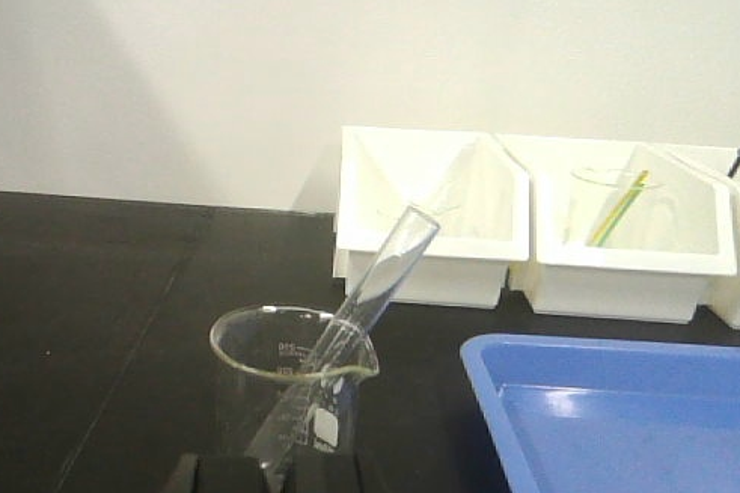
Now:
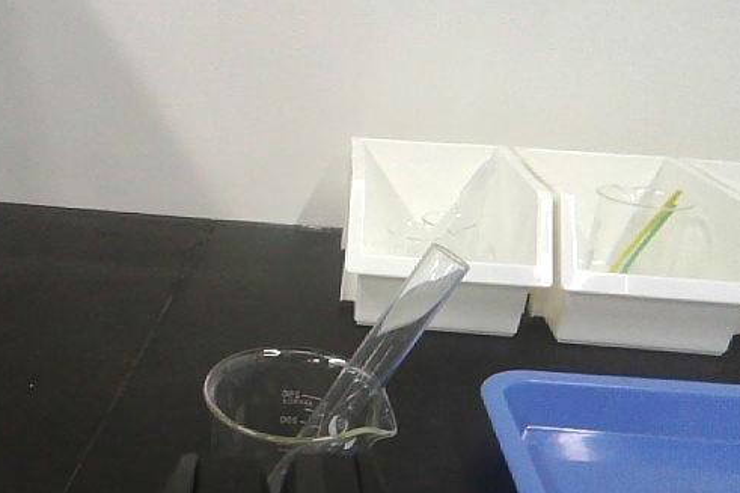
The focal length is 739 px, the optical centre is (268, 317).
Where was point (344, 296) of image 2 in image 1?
[336, 273]
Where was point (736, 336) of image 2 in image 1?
[700, 306]
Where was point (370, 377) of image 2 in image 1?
[355, 327]
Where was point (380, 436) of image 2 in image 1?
[364, 375]
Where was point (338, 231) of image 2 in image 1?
[331, 216]
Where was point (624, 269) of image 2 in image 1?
[598, 244]
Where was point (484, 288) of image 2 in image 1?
[466, 263]
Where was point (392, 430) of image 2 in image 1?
[375, 369]
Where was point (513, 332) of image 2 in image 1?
[493, 304]
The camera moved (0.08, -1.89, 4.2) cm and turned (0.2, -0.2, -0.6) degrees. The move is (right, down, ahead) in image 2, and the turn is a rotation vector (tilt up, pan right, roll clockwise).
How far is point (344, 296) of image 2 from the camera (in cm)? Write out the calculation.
Same point in image 1: (336, 273)
Lens distortion: small
Without the rotation = (336, 273) rotated by (-0.2, 0.2, 0.6) degrees = (339, 276)
Disparity in y = 276 - 296 = -20 px
Pixels from centre = 276 - 317 = -41 px
Depth = (focal length × move down - pixels from centre × move ahead) / disparity = (739 × (-1.89) - (-41) × 4.2) / (-20) = (-1396.71 - (-172.2)) / (-20) = -1224.51 / (-20) = 61.2 cm
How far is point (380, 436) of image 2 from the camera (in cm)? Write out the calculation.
Same point in image 1: (364, 375)
Lens distortion: small
Without the rotation = (364, 375) rotated by (-0.2, 0.2, 0.6) degrees = (366, 379)
Disparity in y = 379 - 436 = -57 px
Pixels from centre = 379 - 317 = 62 px
Depth = (focal length × move down - pixels from centre × move ahead) / disparity = (739 × (-1.89) - 62 × 4.2) / (-57) = (-1396.71 - 260.4) / (-57) = -1657.11 / (-57) = 29.1 cm
